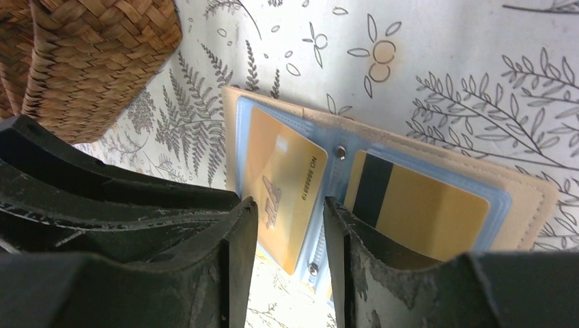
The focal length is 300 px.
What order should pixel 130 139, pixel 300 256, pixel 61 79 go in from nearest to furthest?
pixel 300 256 < pixel 61 79 < pixel 130 139

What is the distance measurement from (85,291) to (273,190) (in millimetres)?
139

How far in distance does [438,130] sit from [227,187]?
0.143 metres

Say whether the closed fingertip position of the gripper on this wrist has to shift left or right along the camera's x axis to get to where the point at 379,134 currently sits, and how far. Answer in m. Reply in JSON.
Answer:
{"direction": "right", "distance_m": 0.039}

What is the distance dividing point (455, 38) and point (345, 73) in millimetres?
45

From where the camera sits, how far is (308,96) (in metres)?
0.148

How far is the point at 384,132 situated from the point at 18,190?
5.55 inches

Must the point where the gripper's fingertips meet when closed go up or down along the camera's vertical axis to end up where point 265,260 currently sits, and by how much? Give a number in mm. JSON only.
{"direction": "down", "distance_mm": 45}

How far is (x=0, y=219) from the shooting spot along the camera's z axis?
0.102 m

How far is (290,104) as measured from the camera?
15.4 cm

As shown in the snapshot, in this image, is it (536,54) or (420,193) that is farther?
(420,193)

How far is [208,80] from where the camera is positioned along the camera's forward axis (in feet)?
0.642

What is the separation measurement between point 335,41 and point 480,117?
0.067m

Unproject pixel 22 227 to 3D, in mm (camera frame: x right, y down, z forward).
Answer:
(-100, 22, 108)

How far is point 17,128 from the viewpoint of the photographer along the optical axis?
0.129 metres

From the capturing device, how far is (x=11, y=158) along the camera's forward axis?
5.09 inches

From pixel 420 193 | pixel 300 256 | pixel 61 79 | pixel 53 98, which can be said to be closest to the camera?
pixel 420 193

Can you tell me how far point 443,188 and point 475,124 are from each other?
2.6 centimetres

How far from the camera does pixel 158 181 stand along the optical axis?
0.166 meters

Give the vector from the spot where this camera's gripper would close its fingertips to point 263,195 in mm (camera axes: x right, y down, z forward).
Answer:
(-17, -1, 28)

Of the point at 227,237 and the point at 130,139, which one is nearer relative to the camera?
the point at 227,237

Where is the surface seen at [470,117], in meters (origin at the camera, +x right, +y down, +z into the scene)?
(0.064, -0.018, 0.105)

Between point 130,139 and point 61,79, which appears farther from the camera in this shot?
point 130,139

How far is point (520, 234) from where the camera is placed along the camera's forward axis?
4.07 inches

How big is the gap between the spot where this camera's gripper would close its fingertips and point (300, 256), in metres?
0.040

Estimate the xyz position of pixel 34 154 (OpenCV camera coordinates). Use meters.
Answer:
(-0.117, -0.006, 0.132)

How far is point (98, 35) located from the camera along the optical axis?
168 mm
